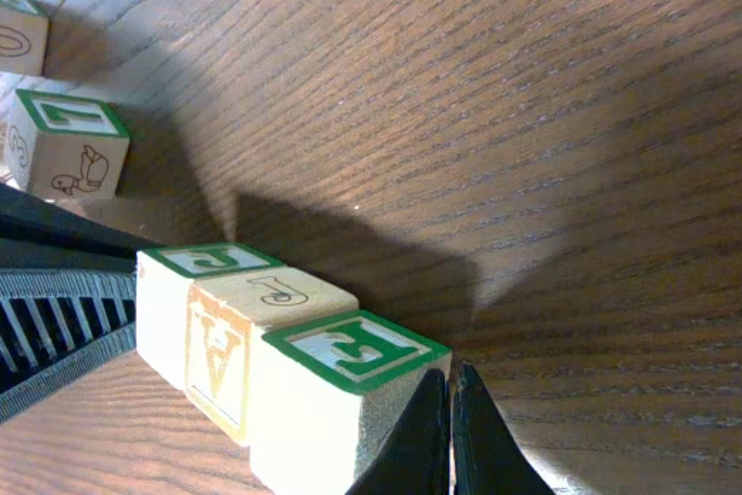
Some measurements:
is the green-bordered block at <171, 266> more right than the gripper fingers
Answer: no
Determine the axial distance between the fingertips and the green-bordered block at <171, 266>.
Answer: The green-bordered block at <171, 266> is 3.0 centimetres ahead.
